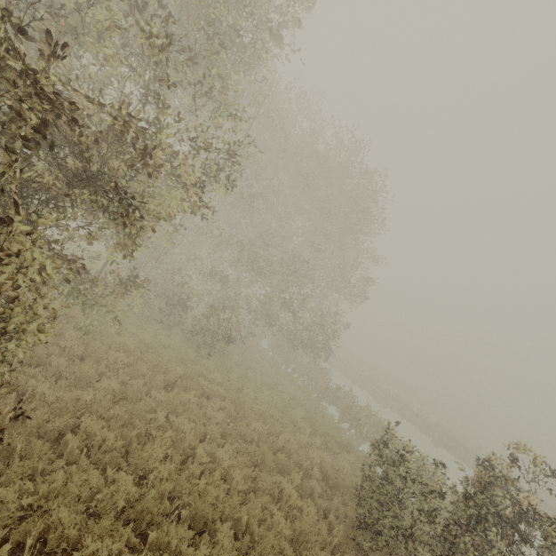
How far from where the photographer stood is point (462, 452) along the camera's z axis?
27.9 metres

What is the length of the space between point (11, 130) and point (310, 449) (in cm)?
1117

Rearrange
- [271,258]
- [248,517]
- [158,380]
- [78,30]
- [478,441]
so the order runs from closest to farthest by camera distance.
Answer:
[78,30], [248,517], [158,380], [271,258], [478,441]

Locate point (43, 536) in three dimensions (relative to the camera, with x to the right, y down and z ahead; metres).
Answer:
(-3.33, 3.66, 4.05)

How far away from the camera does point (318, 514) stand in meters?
7.79

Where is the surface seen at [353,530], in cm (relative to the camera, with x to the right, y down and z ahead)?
(190, 641, 725)

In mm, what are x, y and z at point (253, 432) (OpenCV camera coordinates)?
(-799, 5055, 9306)

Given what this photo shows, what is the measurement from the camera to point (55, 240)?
4.33m

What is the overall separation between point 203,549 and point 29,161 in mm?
6320

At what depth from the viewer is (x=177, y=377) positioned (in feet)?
34.5

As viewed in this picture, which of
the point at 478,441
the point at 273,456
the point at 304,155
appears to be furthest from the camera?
the point at 478,441

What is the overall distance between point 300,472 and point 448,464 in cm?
2469

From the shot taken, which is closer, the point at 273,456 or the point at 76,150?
the point at 76,150

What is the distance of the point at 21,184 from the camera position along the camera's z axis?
3.70 metres

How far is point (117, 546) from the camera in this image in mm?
3965

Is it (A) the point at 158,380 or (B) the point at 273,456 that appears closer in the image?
(B) the point at 273,456

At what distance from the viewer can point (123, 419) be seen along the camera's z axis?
661 centimetres

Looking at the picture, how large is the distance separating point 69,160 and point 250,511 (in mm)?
7314

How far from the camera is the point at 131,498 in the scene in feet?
15.5

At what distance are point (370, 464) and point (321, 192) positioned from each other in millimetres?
12318

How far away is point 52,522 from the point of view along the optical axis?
398 centimetres

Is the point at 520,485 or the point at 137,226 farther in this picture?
the point at 520,485

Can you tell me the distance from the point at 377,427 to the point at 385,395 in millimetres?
18564
